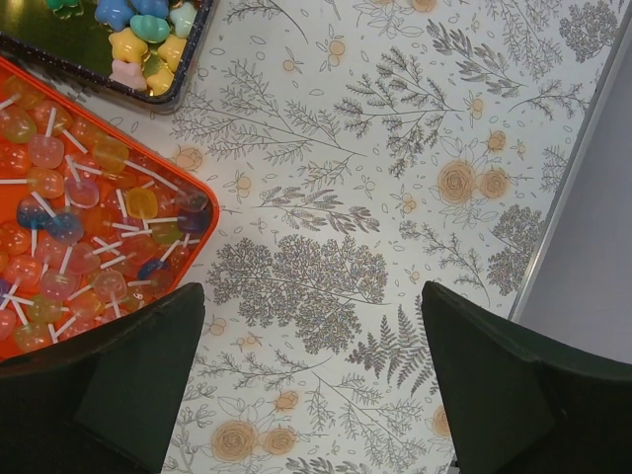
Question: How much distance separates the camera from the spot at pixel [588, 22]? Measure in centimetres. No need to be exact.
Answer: ~37 cm

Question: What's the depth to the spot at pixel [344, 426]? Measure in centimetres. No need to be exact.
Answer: ~36 cm

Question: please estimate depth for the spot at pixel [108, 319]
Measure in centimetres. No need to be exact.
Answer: ~28 cm

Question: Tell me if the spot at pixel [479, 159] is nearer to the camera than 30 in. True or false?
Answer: true

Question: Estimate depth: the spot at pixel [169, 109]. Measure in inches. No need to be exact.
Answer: ~11 in

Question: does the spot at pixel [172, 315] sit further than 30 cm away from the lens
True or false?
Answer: false

